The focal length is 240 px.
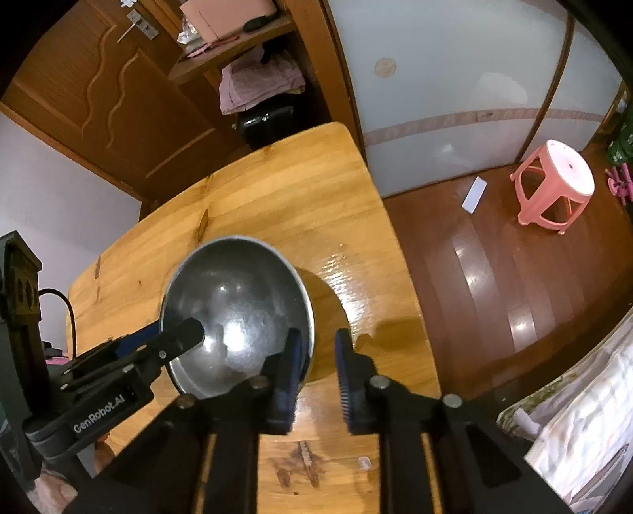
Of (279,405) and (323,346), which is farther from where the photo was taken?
(323,346)

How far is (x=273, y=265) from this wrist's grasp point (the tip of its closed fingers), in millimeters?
48

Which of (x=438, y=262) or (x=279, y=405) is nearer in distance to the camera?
(x=279, y=405)

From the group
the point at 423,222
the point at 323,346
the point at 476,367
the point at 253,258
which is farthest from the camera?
the point at 423,222

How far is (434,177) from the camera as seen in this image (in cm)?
81.5

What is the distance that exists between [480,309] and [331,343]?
79.8 cm

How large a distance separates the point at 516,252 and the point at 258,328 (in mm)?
993

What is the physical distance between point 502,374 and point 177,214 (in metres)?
1.020

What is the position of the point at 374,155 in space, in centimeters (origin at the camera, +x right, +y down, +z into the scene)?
(17.0, -34.7, 64.3)

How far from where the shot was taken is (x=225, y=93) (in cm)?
59.2

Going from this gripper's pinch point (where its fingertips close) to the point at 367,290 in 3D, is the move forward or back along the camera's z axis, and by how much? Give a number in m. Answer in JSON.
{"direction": "forward", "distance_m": 0.036}

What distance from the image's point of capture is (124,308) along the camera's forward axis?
0.240 metres

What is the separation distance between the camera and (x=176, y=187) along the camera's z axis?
51.00 inches

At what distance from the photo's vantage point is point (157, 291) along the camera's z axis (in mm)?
224

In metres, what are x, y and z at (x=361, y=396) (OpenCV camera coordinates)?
(0.015, 0.043, 0.075)

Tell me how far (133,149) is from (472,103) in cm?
150.9

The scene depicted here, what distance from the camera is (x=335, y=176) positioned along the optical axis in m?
0.194

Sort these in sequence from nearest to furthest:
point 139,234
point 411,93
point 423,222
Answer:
point 139,234, point 411,93, point 423,222

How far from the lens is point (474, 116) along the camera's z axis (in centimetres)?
50.0

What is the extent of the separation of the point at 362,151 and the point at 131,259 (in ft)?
1.951

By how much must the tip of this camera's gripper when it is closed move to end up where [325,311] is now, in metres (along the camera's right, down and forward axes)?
(0.004, -0.009, 0.041)

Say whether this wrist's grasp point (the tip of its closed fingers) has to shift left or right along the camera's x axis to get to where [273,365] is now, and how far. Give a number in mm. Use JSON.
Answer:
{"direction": "left", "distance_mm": 18}

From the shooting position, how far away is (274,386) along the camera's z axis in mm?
77

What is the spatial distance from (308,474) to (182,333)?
0.144 m

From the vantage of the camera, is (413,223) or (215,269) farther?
(413,223)

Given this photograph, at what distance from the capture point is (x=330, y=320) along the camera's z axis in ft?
0.549

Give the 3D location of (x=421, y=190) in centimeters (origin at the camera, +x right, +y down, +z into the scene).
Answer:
(41.8, -32.7, 86.4)
